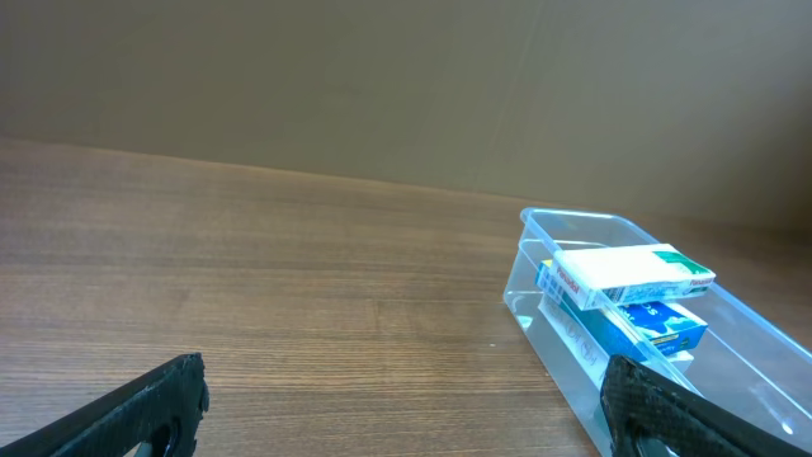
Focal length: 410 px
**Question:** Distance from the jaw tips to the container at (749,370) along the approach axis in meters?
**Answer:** 0.157 m

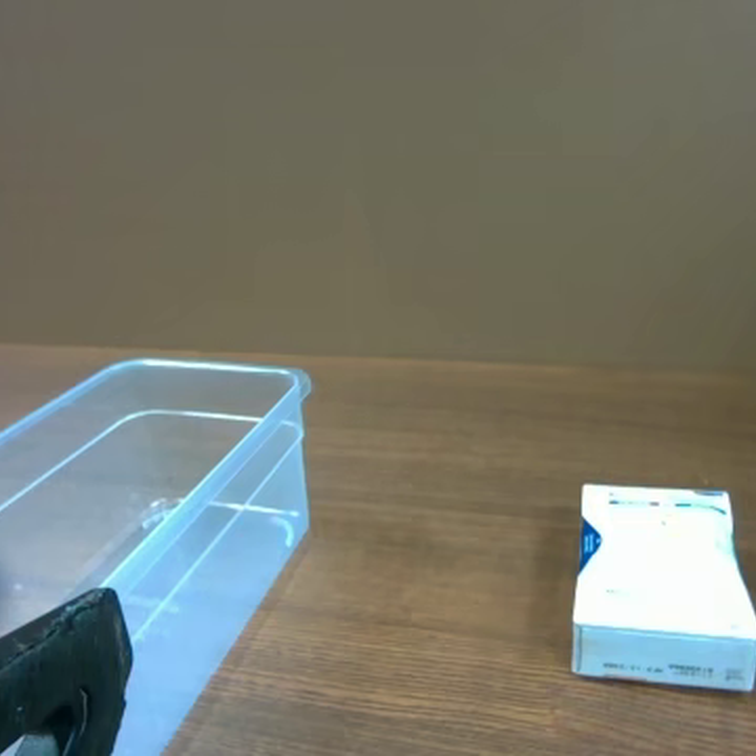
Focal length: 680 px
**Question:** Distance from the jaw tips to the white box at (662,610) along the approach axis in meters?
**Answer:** 0.159 m

